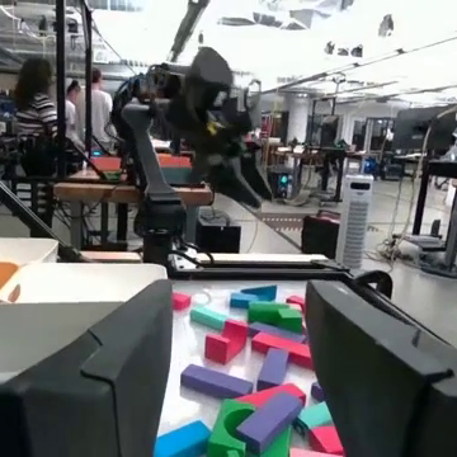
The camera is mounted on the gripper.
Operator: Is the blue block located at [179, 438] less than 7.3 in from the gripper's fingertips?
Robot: Nope.
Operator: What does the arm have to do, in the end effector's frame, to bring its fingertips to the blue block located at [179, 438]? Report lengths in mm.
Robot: Left: 27 mm, down: 235 mm, forward: 171 mm.
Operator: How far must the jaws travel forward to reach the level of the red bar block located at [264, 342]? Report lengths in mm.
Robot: Roughly 346 mm.
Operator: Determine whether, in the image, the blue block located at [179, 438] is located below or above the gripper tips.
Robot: Below.
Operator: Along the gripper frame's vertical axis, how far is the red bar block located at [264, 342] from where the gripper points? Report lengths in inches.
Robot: Down: 10.4 in.
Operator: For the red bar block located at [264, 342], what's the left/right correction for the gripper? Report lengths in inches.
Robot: Right: 2.9 in.
